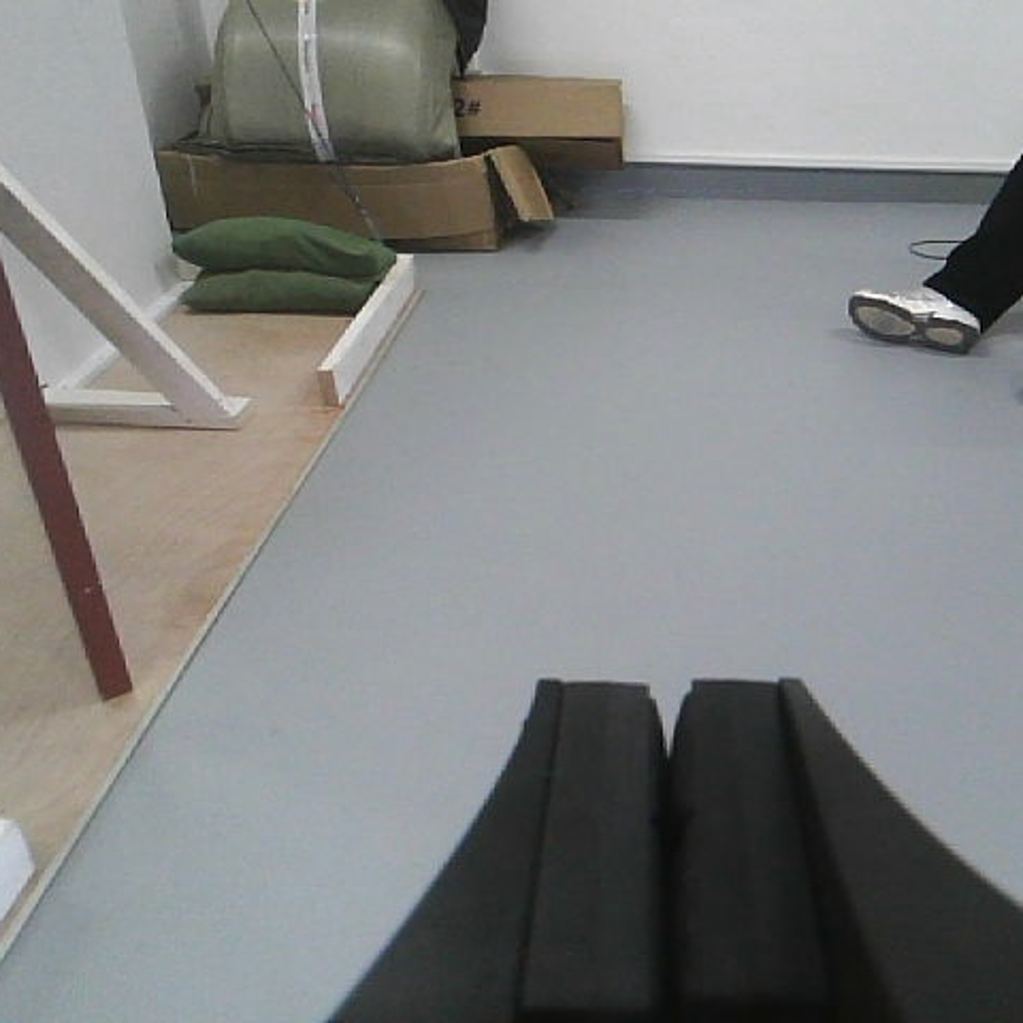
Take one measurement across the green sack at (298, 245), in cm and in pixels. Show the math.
Real span ≈ 47.5 cm
Endpoints: (175, 240), (391, 250)
Span in the image = sqrt((391 - 175)^2 + (250 - 240)^2) = 216 px
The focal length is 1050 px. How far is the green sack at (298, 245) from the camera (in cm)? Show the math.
Distance = focal length * real span / span in the image = 1050 * 47.5 / 216 = 230.9 cm
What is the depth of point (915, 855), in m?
0.101
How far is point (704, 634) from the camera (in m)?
1.535
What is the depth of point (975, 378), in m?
2.297
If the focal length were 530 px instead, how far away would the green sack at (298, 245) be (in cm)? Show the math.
Distance = focal length * real span / span in the image = 530 * 47.5 / 216 = 116.6 cm
